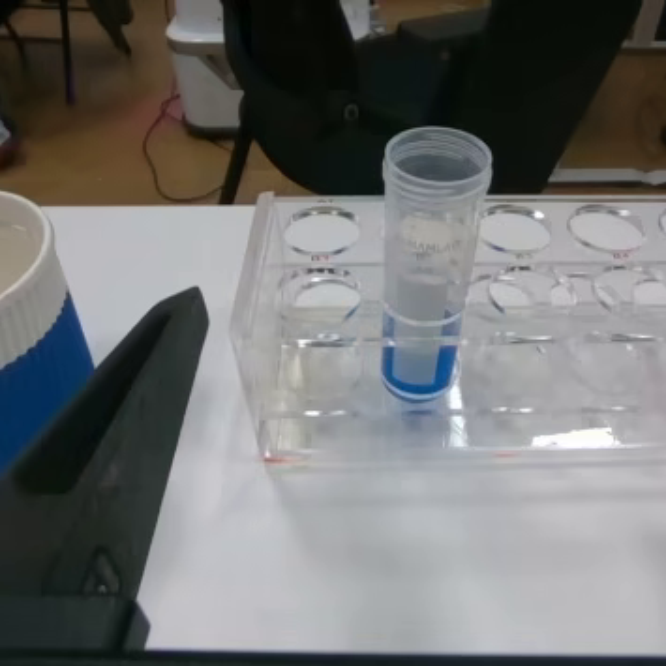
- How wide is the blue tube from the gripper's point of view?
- 0.026 m.
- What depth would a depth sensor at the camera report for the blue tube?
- 0.176 m.
